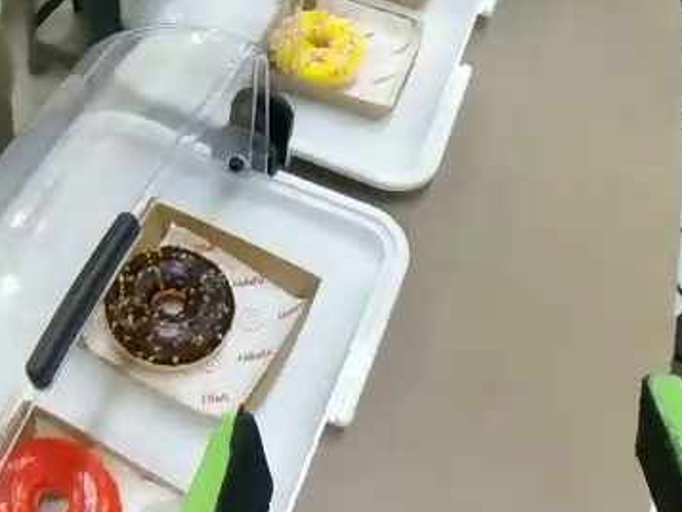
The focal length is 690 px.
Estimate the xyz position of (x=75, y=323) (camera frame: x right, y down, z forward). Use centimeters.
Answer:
(-11.7, 3.1, 29.0)

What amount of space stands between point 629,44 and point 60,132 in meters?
0.676

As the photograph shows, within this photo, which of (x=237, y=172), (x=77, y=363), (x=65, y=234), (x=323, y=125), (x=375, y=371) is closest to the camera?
(x=65, y=234)

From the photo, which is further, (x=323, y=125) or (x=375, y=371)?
(x=323, y=125)

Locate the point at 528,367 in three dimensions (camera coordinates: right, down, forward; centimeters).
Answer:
(14.8, 9.1, 53.6)

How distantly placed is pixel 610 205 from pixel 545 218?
0.257 feet

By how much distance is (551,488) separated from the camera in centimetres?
48.7

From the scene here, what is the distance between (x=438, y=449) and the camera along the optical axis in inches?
19.32

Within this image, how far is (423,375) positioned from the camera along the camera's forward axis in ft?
1.704

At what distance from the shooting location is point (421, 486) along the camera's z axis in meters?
0.475

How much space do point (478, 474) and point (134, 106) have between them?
0.345 m

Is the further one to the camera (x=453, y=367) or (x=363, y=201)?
(x=363, y=201)

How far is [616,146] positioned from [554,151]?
8.0 cm

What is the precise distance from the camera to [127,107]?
0.385 m

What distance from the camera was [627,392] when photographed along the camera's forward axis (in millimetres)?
536

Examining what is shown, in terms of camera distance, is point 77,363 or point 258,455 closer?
point 258,455

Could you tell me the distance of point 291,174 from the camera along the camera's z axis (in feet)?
1.945

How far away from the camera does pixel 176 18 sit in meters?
0.438

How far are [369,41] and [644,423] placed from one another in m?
0.603

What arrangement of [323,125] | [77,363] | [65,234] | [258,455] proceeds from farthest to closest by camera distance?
[323,125] > [77,363] > [65,234] > [258,455]

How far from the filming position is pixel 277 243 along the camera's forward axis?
54.6 centimetres

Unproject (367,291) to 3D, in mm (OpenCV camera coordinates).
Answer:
(20, 27, 535)

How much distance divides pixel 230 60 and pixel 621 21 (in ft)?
1.975
